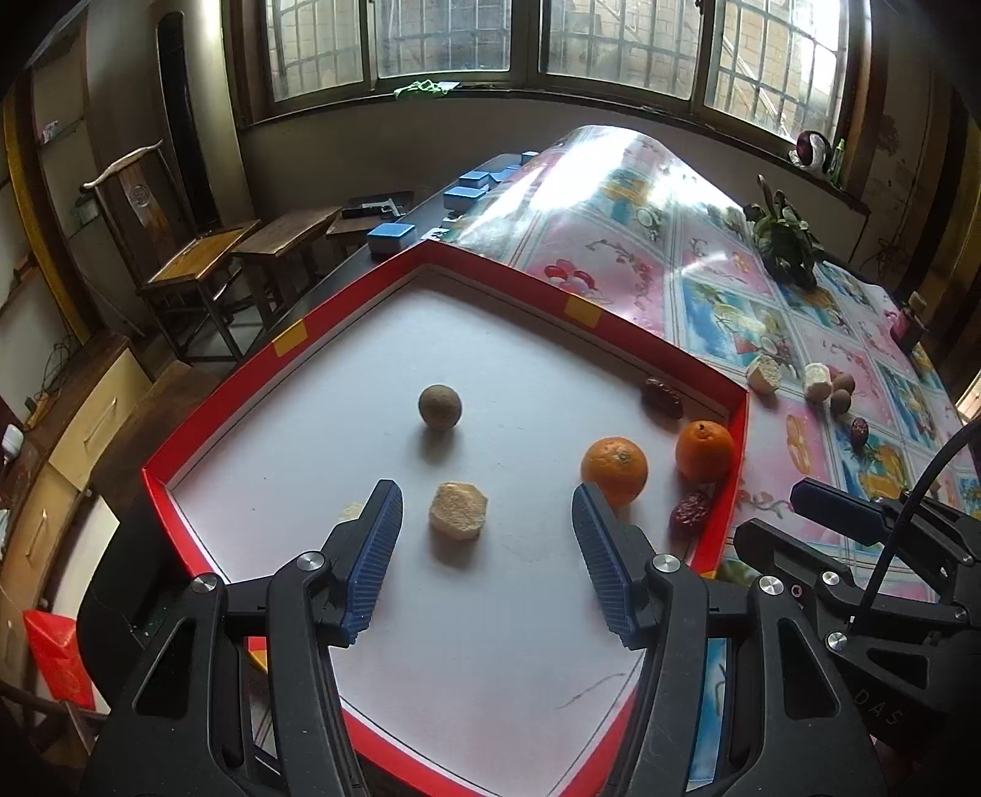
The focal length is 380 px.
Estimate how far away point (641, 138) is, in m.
0.446
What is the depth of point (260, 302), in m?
1.201
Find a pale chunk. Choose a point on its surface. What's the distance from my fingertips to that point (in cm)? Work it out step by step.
Where the fingertips would meet: at (485, 499), depth ≈ 13.1 cm
Pale chunk: at (457, 510), depth ≈ 15.7 cm
Ahead = object depth - fingertip depth = 15.7 - 13.1 = 2.6 cm
Right of the fingertips ≈ -1.2 cm
Down from the fingertips ≈ 1.2 cm
Straight-line distance = √(ahead² + right² + down²) = √(2.6² + (-1.2)² + 1.2²) = 3.1 cm
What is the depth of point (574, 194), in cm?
35.3
